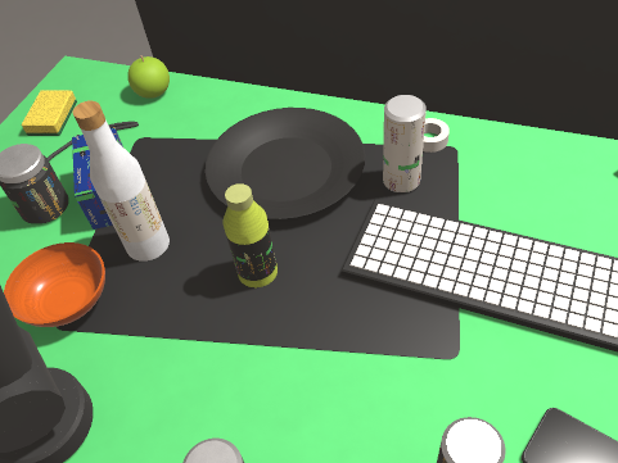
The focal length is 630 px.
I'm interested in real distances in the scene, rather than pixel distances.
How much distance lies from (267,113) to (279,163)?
0.100 m

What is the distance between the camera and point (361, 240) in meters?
0.818

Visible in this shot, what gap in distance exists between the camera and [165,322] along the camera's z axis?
2.559ft

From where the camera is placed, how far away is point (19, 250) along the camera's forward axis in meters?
0.882

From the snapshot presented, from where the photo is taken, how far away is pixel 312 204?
0.870 metres

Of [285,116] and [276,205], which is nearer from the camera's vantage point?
[276,205]

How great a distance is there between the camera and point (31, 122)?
102.9 cm

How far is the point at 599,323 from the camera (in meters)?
0.707

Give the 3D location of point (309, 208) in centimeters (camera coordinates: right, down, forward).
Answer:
(0.0, -3.2, 86.2)

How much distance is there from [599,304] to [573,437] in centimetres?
17.0

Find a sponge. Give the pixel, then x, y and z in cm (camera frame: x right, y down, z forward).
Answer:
[49, 113], at (-42.4, -19.2, 104.1)

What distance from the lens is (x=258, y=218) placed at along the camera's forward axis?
72.8 centimetres

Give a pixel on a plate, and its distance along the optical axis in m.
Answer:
(288, 160), 0.947 m

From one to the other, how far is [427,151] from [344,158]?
0.407ft

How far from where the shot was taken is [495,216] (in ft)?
2.786

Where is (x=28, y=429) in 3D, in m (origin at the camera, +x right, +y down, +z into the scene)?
(-0.280, 0.198, 0.618)

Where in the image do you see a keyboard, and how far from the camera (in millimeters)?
(542, 286), 747 millimeters

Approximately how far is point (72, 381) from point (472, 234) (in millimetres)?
519
